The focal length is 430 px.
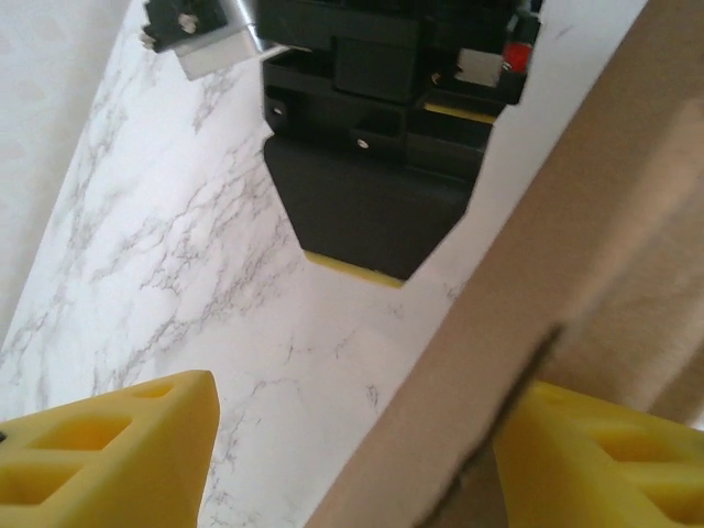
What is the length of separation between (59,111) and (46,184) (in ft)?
0.275

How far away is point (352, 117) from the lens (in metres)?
0.118

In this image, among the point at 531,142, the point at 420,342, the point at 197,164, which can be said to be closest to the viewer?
the point at 531,142

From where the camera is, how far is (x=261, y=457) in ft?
1.065

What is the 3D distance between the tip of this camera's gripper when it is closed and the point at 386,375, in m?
0.192

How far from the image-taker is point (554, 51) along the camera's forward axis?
243 millimetres

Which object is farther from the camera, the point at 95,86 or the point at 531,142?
the point at 95,86

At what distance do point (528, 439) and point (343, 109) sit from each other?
90mm

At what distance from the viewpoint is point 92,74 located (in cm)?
46.1

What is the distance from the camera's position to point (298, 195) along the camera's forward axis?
0.418ft

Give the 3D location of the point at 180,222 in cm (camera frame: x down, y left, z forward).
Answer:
(-3.5, 15.1, 38.3)

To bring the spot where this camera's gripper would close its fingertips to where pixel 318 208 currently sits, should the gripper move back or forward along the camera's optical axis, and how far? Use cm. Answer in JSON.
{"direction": "forward", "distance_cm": 3.3}

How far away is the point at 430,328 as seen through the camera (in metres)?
0.268

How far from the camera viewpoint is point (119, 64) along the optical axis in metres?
0.442

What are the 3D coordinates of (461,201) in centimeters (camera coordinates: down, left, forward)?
(-1.5, -2.8, 11.0)

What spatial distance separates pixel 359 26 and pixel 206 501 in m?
0.374

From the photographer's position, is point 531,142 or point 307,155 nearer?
point 307,155

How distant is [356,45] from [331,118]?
2.6 cm

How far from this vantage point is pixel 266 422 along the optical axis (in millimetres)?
324

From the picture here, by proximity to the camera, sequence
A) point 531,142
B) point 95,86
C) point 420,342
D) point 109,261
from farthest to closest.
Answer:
1. point 95,86
2. point 109,261
3. point 420,342
4. point 531,142

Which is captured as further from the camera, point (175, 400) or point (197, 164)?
point (197, 164)

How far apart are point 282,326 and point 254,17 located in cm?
24.4

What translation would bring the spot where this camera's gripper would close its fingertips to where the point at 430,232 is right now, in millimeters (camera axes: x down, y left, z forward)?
(-38, -21, 23)

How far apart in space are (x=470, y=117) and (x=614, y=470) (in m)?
0.090

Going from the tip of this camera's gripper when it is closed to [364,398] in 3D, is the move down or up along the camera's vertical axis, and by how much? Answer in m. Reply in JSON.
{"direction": "down", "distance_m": 0.061}

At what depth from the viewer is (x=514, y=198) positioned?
249mm

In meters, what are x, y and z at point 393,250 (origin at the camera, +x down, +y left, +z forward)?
(-0.004, -0.013, 0.128)
